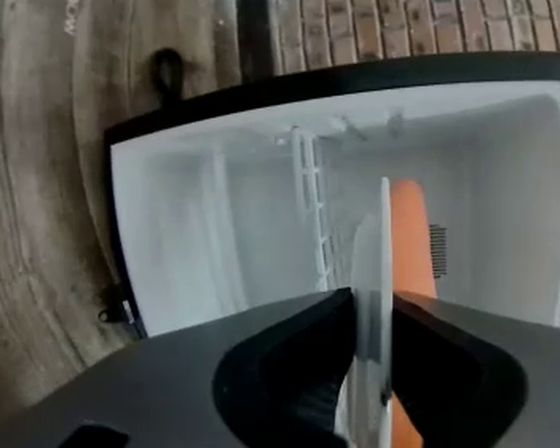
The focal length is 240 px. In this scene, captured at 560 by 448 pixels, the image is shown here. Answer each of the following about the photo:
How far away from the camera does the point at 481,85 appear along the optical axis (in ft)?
0.290

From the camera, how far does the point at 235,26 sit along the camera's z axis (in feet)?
1.581

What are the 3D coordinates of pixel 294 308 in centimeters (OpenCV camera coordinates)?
(0.4, 3.2, 9.2)

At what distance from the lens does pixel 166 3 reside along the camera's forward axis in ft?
1.070

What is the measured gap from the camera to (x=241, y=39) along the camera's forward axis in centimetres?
49.3

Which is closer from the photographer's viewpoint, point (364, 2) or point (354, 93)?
point (354, 93)

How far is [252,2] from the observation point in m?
0.451

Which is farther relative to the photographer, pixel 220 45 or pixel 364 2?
pixel 220 45

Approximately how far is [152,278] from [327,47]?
0.528 meters

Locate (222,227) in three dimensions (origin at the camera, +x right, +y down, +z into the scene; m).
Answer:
(-0.097, 0.006, 0.428)

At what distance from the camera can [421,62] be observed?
100 mm

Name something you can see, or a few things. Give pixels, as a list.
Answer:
- plate (372, 311)
- sausage (410, 239)

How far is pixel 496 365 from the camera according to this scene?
4.0cm

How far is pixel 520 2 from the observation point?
0.635 ft

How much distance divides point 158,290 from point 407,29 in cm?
62.4

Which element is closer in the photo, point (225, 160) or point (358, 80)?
point (358, 80)

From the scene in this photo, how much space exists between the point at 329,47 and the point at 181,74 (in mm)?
310

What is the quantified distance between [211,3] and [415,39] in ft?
1.486
